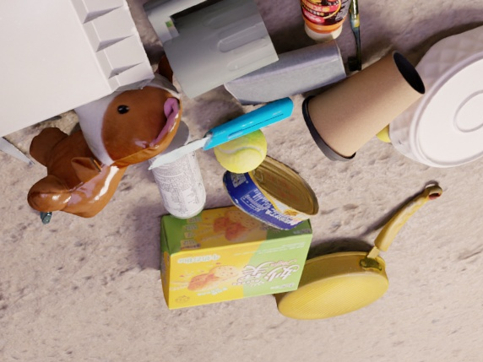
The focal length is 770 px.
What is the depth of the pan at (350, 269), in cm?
125.7
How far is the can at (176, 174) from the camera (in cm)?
96.8
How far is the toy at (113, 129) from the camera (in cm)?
83.2
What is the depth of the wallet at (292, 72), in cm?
87.6
